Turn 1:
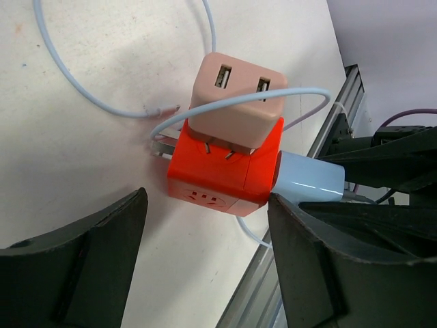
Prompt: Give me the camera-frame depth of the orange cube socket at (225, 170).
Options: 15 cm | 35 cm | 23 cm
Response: 15 cm

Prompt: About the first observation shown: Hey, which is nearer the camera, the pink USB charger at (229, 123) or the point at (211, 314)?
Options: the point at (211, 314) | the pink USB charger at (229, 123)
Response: the pink USB charger at (229, 123)

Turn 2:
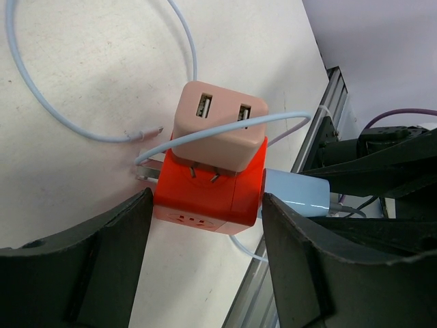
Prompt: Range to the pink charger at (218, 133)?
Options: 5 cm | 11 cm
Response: 11 cm

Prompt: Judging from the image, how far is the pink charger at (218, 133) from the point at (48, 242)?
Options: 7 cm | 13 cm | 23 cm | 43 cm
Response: 7 cm

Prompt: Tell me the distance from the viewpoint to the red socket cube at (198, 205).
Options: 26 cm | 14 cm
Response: 14 cm

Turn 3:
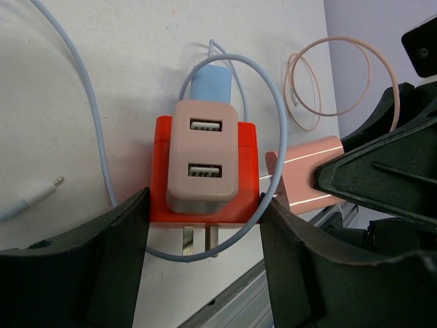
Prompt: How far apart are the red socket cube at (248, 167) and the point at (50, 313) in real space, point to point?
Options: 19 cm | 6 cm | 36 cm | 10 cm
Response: 10 cm

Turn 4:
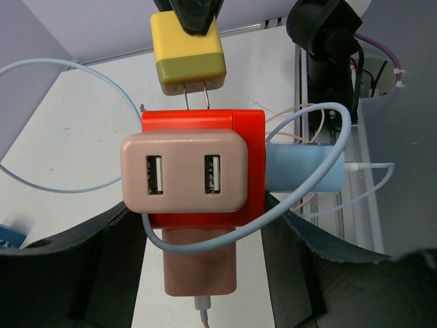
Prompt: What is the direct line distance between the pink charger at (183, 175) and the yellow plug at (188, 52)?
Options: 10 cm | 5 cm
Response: 10 cm

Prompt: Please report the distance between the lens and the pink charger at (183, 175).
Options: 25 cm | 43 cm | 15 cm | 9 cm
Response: 9 cm

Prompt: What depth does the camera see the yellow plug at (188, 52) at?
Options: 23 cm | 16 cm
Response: 16 cm

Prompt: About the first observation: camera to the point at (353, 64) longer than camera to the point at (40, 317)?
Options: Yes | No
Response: Yes

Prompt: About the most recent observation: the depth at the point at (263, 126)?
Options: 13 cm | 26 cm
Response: 13 cm

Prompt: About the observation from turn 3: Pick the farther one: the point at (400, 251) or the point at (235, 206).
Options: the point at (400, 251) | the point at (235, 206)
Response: the point at (400, 251)

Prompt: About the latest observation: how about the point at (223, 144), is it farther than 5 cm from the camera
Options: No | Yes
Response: Yes

